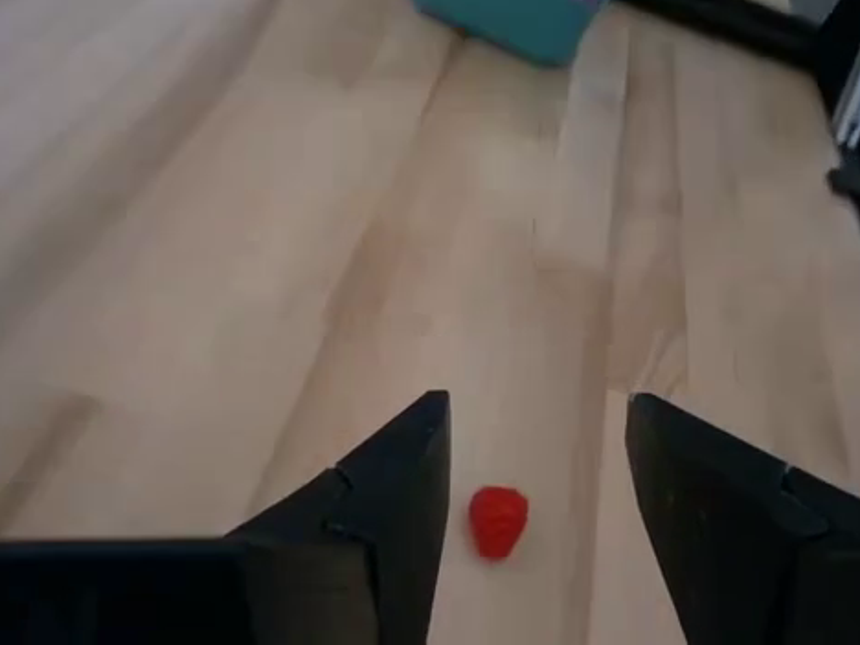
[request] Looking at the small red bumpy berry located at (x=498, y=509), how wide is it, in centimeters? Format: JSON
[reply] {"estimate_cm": 2.1}
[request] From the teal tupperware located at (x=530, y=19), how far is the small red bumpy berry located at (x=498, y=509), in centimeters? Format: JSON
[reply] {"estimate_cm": 35.5}
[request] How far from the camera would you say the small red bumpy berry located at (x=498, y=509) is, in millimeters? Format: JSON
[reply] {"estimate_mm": 233}
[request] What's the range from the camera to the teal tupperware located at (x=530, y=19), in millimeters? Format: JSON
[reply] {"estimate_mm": 431}
